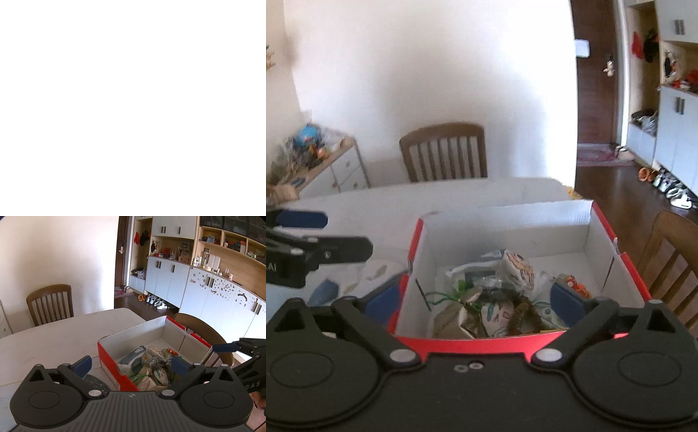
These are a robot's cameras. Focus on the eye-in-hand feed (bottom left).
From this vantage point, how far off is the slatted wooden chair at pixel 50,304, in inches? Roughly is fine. It's about 39 inches away.
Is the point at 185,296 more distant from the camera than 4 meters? Nope.
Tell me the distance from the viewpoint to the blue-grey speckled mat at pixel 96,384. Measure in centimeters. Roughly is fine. Approximately 32 centimeters.
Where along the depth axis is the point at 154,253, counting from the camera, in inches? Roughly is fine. Maybe 91 inches.
